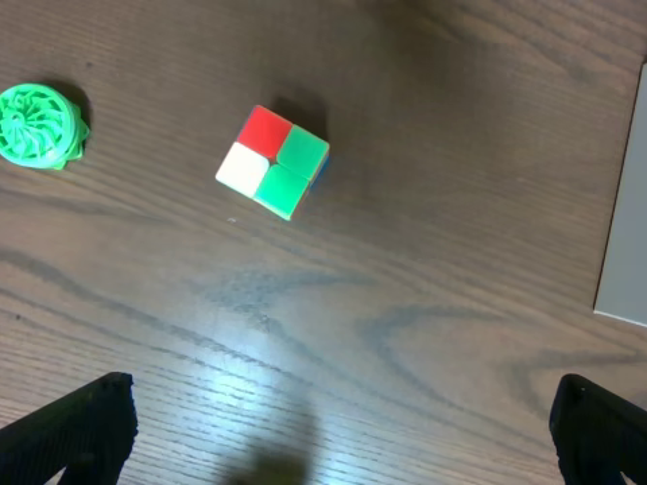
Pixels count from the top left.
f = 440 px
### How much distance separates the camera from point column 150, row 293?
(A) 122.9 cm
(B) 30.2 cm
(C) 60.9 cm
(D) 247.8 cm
B

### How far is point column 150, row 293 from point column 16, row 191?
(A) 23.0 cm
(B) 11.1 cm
B

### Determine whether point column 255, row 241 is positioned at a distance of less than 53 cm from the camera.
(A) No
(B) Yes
B

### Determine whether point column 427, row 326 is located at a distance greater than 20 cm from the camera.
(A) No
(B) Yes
B

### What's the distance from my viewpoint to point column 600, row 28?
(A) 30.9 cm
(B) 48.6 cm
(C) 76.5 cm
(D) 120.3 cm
A

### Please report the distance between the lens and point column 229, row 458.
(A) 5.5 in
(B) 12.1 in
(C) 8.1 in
B

